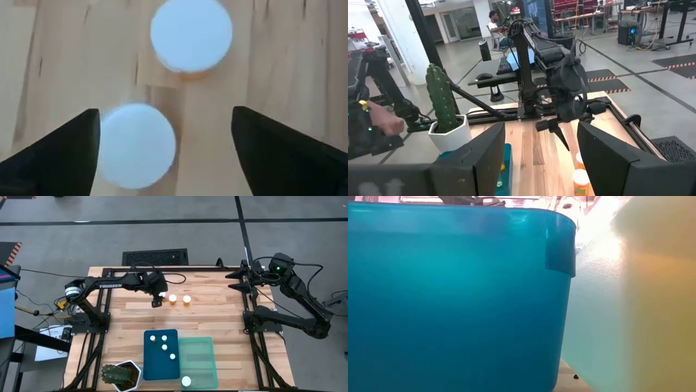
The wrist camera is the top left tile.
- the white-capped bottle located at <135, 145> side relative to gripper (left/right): left
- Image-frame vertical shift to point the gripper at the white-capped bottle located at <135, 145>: down
